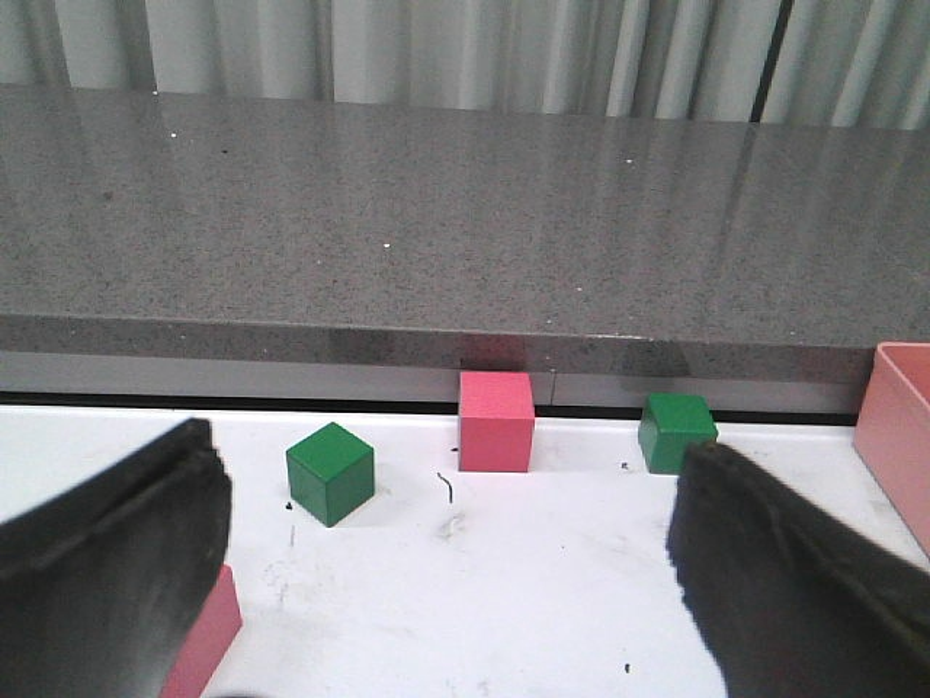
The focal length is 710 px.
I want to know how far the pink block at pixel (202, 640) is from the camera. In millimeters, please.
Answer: Roughly 420mm.
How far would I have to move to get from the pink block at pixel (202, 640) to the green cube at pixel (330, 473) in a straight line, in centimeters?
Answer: Best guess: 13.8cm.
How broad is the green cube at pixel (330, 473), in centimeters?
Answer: The green cube at pixel (330, 473): about 7.4cm.
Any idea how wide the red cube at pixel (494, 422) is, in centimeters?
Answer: I'd say 5.9cm.
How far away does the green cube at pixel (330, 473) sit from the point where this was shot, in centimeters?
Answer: It's about 52.2cm away.
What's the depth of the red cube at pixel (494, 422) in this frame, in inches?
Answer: Approximately 22.3in.
